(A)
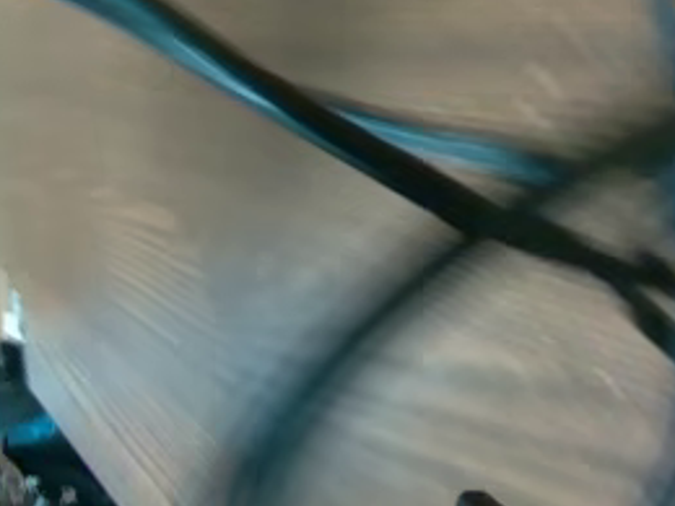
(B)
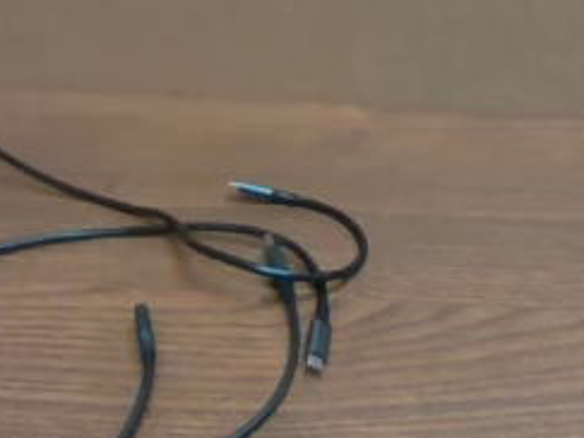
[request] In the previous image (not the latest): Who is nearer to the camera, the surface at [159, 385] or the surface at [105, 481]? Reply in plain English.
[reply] The nearer to the camera, of the surface at [159, 385] and the surface at [105, 481], is the surface at [159, 385].
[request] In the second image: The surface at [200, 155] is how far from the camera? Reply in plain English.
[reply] The photo places the surface at [200, 155] at a depth of 55.5 centimeters.
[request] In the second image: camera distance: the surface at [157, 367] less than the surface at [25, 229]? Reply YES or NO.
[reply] YES.
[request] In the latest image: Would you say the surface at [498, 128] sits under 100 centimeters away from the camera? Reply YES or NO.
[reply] YES.
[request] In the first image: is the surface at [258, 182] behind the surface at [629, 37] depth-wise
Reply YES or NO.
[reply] YES.
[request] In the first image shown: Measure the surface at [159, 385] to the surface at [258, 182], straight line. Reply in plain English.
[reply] The distance of the surface at [159, 385] from the surface at [258, 182] is about 19.6 centimeters.
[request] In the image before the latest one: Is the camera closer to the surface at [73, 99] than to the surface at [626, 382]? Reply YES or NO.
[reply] NO.
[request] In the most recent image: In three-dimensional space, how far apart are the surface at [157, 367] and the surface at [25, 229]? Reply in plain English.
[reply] The distance from the surface at [157, 367] to the surface at [25, 229] is 15.5 centimeters.
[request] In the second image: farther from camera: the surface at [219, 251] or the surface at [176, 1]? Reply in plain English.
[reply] Of the surface at [219, 251] and the surface at [176, 1], the one with the larger depth is the surface at [176, 1].
